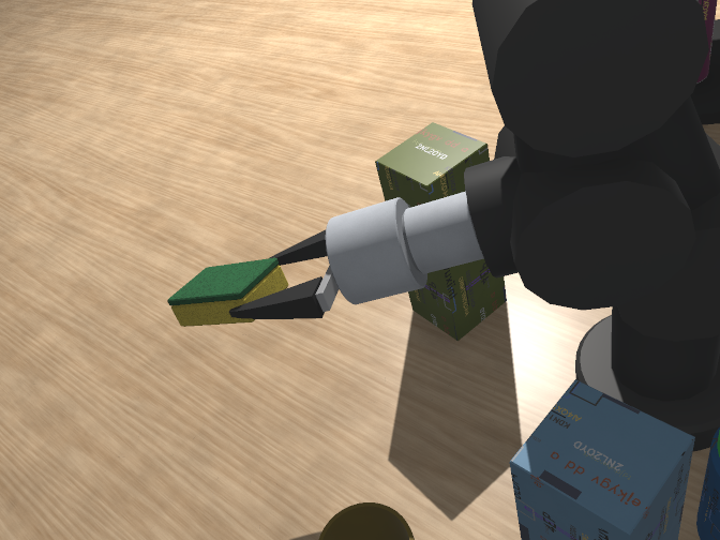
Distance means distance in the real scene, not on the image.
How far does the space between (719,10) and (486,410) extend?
791mm

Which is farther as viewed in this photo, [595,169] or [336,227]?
[336,227]

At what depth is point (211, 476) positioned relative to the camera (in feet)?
2.167

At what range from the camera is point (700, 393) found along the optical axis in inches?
22.66

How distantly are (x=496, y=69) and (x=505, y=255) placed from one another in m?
0.141

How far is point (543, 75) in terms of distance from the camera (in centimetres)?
36.4

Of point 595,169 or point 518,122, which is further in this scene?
point 595,169

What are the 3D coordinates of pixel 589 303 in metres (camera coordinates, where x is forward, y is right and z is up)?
(0.465, 0.151, -0.022)

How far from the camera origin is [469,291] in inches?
27.14

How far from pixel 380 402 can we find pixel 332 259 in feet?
0.767

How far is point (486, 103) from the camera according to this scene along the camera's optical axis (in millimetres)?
1031

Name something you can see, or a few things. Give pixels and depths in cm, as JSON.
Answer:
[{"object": "sponge", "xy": [225, 291], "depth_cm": 52.7}]

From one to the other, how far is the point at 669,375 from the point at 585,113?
0.271 m

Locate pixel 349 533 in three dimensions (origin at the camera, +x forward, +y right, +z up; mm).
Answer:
(505, -8, -193)

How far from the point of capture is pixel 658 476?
365 millimetres

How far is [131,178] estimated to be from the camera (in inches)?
44.02

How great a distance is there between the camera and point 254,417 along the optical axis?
701 millimetres
